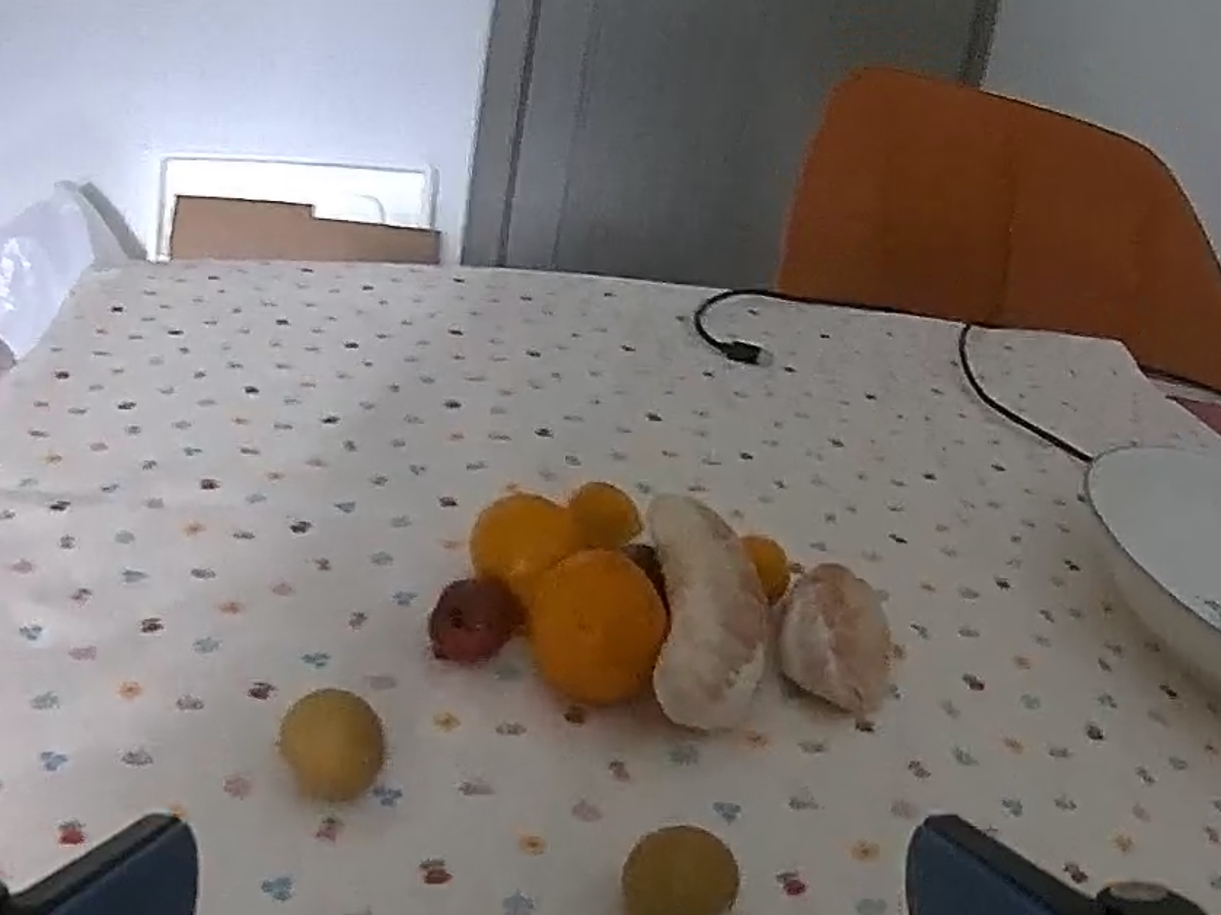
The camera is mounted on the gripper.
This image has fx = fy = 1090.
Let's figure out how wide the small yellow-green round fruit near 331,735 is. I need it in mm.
26
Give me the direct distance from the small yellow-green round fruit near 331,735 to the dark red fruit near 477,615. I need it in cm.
6.7
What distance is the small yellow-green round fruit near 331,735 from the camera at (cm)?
26.0
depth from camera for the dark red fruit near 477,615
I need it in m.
0.313
